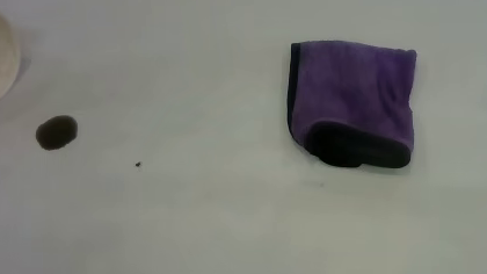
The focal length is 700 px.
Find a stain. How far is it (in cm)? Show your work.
Pixel: (58, 131)
Edges: (37, 142), (76, 123)
Apparent size = √((76 − 37)² + (142 − 123)²) = 43 px
Physical size ≈ 3.5 cm
Distance = focal length × physical size / apparent size = 700 × 3.5 / 43 = 57.0 cm
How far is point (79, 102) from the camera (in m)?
0.61
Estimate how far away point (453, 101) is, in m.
0.60
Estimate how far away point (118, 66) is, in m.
0.63
